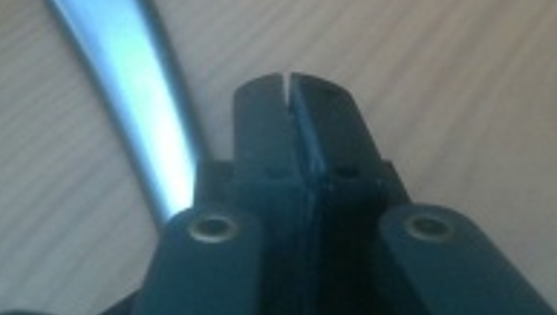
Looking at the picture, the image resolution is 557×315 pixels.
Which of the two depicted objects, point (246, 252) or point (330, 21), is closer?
point (246, 252)

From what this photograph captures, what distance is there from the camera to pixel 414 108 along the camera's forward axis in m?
0.122

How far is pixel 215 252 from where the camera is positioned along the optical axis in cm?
6.8

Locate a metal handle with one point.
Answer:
(122, 53)

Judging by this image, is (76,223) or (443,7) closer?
(76,223)

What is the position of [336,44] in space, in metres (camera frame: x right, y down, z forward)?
(0.011, -0.022, 0.123)

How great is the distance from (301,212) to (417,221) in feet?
0.044

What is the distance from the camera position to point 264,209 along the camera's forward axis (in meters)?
0.078

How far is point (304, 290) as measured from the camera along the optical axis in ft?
0.268

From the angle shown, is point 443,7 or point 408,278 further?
point 443,7

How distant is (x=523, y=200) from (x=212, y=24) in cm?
6.7

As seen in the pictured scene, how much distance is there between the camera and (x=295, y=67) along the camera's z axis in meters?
0.121

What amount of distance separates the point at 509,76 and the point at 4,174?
98mm

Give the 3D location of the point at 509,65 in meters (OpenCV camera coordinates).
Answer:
(0.046, -0.019, 0.127)

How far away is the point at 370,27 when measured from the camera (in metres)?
0.125

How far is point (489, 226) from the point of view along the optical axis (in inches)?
4.63

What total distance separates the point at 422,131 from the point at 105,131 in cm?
5.9

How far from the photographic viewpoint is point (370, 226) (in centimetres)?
8.0
